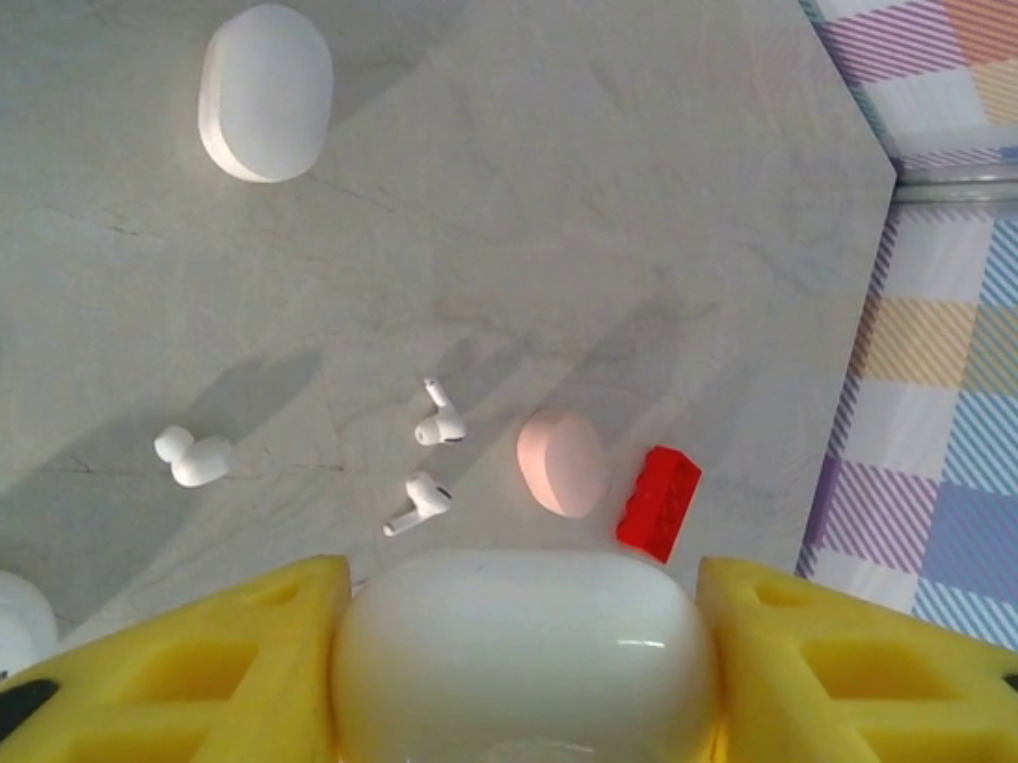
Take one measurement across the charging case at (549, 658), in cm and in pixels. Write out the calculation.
True span ≈ 3.9 cm
Endpoints: (335, 658), (709, 658)
Span in the image = 709 − 335 = 374 px
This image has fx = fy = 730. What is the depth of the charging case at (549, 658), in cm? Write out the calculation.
Depth = focal length × true span ÷ span in the image = 730 × 3.9 ÷ 374 = 7.6 cm
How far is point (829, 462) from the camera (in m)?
0.730
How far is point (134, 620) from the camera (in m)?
0.254
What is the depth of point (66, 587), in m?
0.238
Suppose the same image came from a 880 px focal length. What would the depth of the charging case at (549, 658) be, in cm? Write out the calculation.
Depth = focal length × true span ÷ span in the image = 880 × 3.9 ÷ 374 = 9.2 cm
